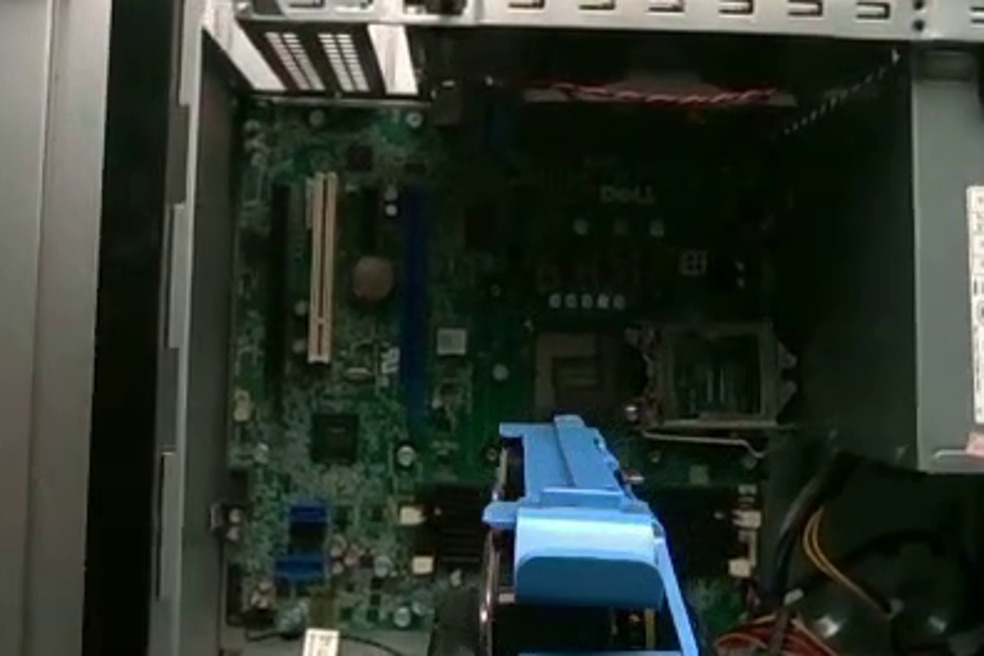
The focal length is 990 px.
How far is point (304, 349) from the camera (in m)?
0.437
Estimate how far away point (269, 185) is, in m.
0.453
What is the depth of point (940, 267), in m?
0.317
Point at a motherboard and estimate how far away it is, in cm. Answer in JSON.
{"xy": [557, 254], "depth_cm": 45.3}
